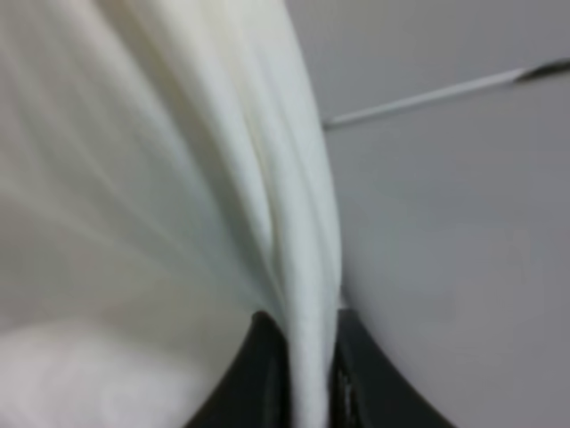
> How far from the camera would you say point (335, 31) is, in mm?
The depth is 419 mm.
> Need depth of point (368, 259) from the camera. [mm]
The camera is 405 mm from point (368, 259).
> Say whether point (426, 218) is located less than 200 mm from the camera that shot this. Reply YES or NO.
NO
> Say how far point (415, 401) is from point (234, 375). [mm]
approx 30 mm
